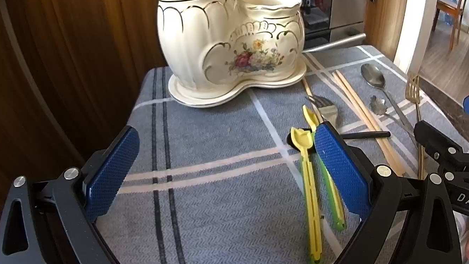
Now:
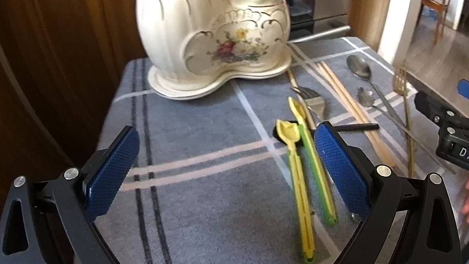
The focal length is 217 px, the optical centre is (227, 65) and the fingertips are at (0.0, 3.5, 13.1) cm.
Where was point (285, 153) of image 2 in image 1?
[298, 160]
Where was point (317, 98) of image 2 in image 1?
[330, 107]
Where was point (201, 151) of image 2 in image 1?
[218, 156]
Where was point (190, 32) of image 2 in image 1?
[209, 44]
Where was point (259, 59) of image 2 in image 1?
[275, 69]
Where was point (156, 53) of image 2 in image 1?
[176, 63]
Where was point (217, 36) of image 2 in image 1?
[234, 47]
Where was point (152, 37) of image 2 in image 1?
[172, 48]
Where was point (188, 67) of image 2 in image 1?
[207, 76]
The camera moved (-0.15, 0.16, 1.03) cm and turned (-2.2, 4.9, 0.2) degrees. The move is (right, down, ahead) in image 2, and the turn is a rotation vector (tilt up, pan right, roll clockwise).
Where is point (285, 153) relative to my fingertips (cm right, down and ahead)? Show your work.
Same point in image 1: (298, 160)
Lens distortion: too large to triangulate
Depth by eye ≈ 18.7 cm
Right of the camera ≈ 5.5 cm
Down from the camera ≈ 8.2 cm
Offset = (right, down, depth) - fingertips = (5.5, 8.2, 18.7) - (0.0, 3.5, 13.1) = (5.5, 4.7, 5.6) cm
Between the fingers? no
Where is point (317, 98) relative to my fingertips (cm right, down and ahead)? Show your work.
Same point in image 1: (330, 107)
Lens distortion: too large to triangulate
Depth by eye ≈ 22.2 cm
Right of the camera ≈ 9.9 cm
Down from the camera ≈ 3.6 cm
Offset = (right, down, depth) - fingertips = (9.9, 3.6, 22.2) - (0.0, 3.5, 13.1) = (9.9, 0.1, 9.1) cm
Between the fingers? no
